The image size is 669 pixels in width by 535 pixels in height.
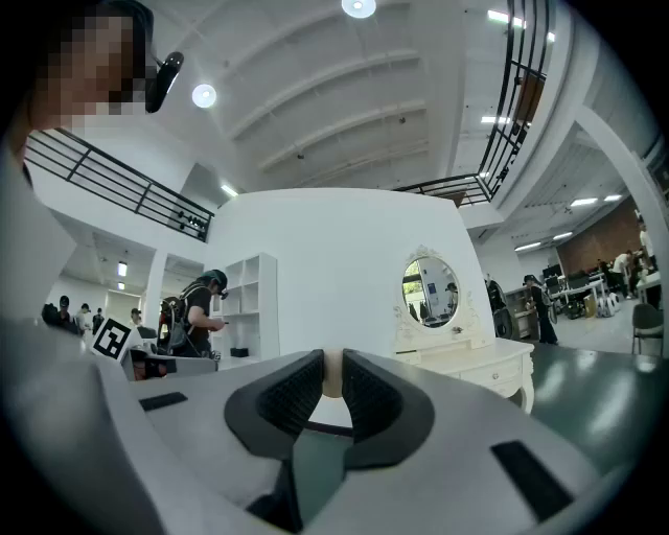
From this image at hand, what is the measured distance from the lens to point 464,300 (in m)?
1.01

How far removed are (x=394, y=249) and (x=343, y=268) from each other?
0.51 metres

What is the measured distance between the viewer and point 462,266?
1.09 m

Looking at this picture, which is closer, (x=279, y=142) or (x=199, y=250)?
(x=199, y=250)

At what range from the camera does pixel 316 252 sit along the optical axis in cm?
167.3

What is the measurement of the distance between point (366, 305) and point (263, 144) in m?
5.39

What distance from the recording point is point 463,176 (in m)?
3.02

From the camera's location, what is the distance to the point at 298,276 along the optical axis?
167.0cm

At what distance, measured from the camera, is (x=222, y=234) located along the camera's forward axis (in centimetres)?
259.8

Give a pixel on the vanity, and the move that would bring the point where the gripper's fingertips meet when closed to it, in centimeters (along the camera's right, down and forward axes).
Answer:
(460,361), offset (78.9, 51.6, 64.2)

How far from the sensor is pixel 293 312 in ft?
5.15

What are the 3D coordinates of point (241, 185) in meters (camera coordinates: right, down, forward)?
(-2.952, -2.685, 4.216)

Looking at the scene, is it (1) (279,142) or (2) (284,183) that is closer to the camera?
(1) (279,142)

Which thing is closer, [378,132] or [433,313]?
[433,313]

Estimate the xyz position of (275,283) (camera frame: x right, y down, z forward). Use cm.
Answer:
(-68.5, 15.7, 173.8)

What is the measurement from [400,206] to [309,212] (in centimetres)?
106.8

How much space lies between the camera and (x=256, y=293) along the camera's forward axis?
1.59 metres

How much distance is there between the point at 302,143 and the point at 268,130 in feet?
3.61
